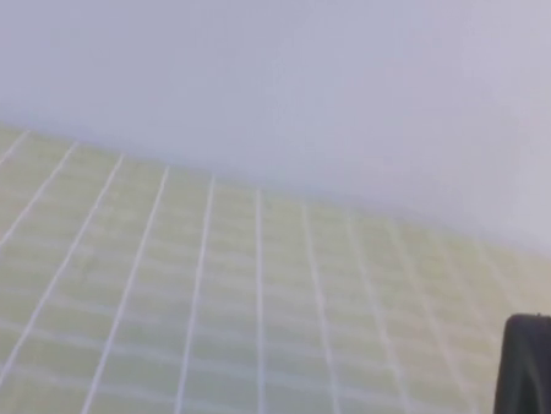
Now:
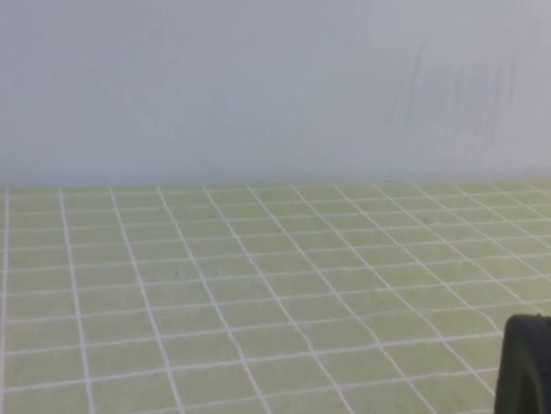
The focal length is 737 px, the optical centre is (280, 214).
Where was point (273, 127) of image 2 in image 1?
[469, 180]
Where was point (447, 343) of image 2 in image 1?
out of view
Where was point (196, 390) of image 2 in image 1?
[357, 410]
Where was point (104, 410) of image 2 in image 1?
[272, 402]
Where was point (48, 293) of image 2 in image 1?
[234, 280]
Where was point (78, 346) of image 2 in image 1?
[255, 336]
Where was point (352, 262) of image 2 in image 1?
hidden
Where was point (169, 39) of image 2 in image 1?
[393, 74]
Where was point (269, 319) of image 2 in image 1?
[435, 364]
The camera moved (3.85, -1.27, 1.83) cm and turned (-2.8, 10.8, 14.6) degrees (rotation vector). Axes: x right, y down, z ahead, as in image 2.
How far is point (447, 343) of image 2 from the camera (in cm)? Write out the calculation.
Same point in image 1: out of view, so can't triangulate
Depth by eye ≈ 52.8 cm
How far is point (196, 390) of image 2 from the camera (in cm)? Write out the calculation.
Same point in image 1: (357, 410)
Lens distortion: small
Corrected for the turn = (357, 410) rotated by (2.8, -10.8, -14.6) degrees = (261, 363)
Shift in x = 261 − 196 = 65 px
Pixels from centre = 261 − 280 = -19 px
Depth = (focal length × move right − pixels from centre × move ahead) / shift = (737 × 3.85 − (-19) × 1.83) / 65 = (2837.45 − (-34.77)) / 65 = 2872.22 / 65 = 44.2 cm
